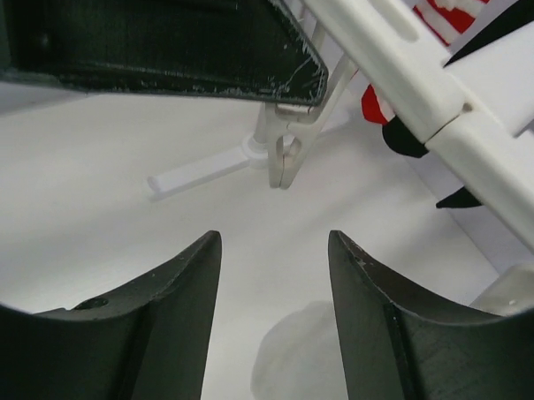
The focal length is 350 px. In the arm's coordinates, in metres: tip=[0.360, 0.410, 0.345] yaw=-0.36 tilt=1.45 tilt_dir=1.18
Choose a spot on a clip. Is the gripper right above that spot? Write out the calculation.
Clip: at (281, 153)
Spot straight below the gripper: (219, 350)
Gap right in the image ≈ -0.006 m (measured parallel to the ground, though from here the point appears right of the landing spot)
Gap up in the image ≈ 0.013 m
Image right, in the arm's axes = (cos(yaw), sin(yaw)) = (cos(-0.36), sin(-0.36)) = (0.936, -0.352)
Image up, in the arm's axes = (-sin(yaw), cos(yaw)) = (0.352, 0.936)
Move = gap right × image right + gap up × image up = -0.006 × (0.936, -0.352) + 0.013 × (0.352, 0.936) = (-0.001, 0.014) m
Goal = tip + move = (0.360, 0.410) + (-0.001, 0.014) = (0.359, 0.424) m
Length of the move = √((-0.001)² + 0.014²) = 0.014 m
Lined up (within 0.02 m)? 0.014 < 0.02, so yes
